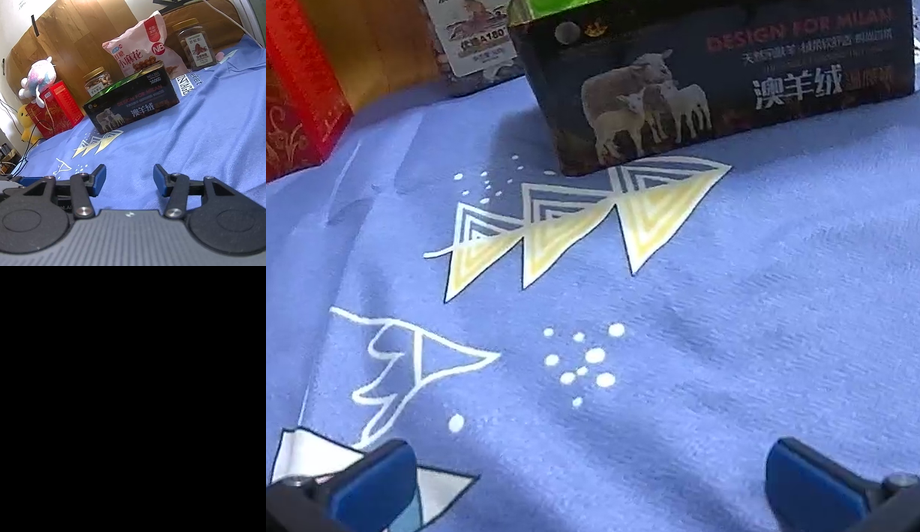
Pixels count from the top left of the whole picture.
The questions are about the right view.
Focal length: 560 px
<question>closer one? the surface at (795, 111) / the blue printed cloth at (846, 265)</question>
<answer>the blue printed cloth at (846, 265)</answer>
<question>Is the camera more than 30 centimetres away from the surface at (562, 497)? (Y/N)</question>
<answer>N</answer>
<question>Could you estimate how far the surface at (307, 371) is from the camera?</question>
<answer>about 8.9 inches</answer>
